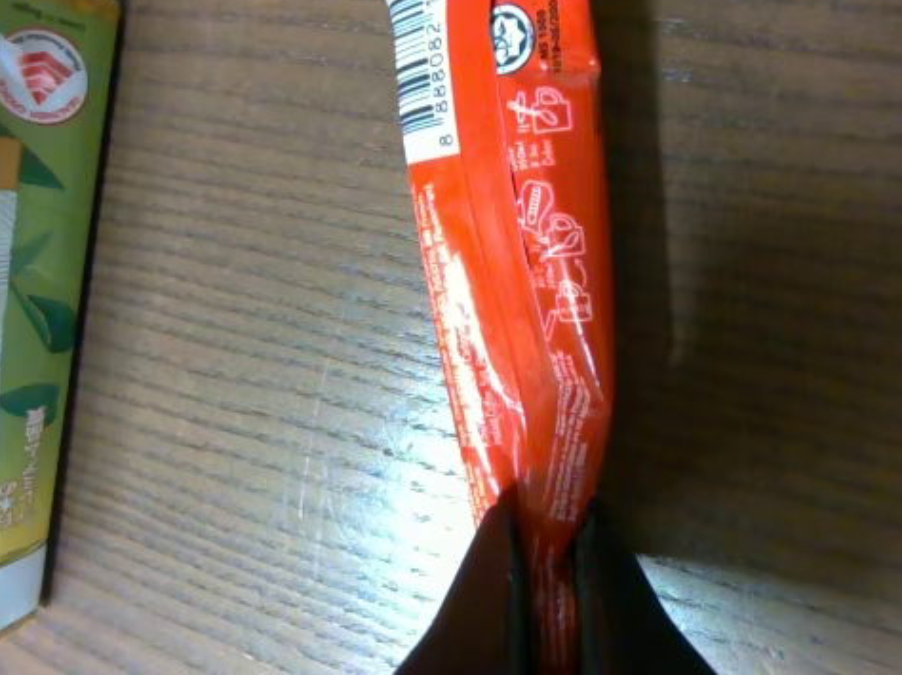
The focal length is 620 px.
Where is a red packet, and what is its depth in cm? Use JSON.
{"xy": [495, 48], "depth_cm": 7.5}
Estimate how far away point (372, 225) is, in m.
0.103
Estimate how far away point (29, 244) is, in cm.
10.6
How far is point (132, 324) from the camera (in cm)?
11.9
